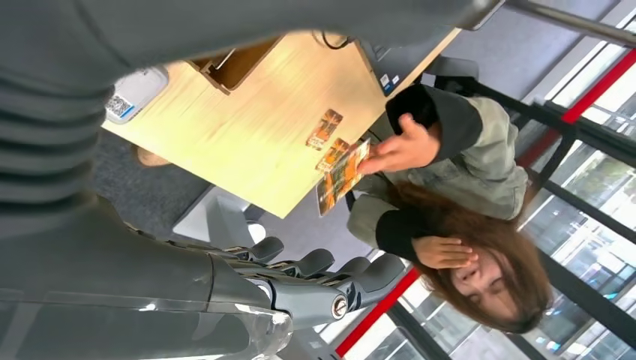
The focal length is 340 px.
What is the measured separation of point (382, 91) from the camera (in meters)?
0.73

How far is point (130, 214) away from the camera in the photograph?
1.61 m
